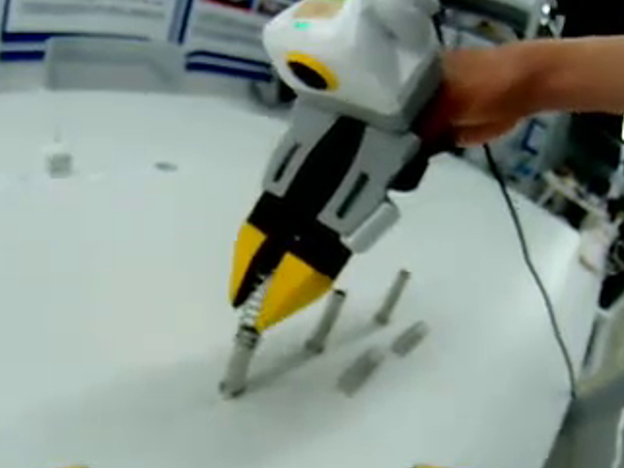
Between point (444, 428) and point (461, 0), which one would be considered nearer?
point (444, 428)

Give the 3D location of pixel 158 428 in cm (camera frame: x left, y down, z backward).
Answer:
(8.9, 11.5, -21.3)

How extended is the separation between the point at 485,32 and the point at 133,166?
387.0 centimetres

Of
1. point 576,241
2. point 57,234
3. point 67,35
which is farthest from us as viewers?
point 67,35

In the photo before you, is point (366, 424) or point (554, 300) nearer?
point (366, 424)

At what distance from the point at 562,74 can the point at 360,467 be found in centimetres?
28.1

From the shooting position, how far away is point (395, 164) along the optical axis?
0.20 m

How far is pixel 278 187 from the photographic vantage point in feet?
0.76

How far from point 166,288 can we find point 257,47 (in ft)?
8.40

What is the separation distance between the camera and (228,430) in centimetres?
23.1

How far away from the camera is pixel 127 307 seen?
0.29 meters

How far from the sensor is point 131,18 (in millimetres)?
1867

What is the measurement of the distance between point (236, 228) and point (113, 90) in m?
0.81

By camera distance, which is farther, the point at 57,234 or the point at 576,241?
the point at 576,241

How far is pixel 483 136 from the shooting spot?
0.810 feet

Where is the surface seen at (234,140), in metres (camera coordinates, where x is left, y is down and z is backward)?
(0.154, -0.193, -0.820)

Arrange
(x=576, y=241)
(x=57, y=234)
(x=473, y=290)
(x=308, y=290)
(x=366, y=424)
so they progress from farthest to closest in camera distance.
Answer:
1. (x=576, y=241)
2. (x=473, y=290)
3. (x=57, y=234)
4. (x=366, y=424)
5. (x=308, y=290)

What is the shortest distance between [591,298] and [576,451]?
1.910ft

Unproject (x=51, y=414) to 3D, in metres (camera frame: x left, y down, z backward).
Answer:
(0.150, 0.104, -0.188)

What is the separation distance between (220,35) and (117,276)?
2.38m

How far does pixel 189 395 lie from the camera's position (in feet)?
0.80

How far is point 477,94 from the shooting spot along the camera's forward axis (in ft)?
0.69

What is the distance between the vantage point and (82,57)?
907 mm
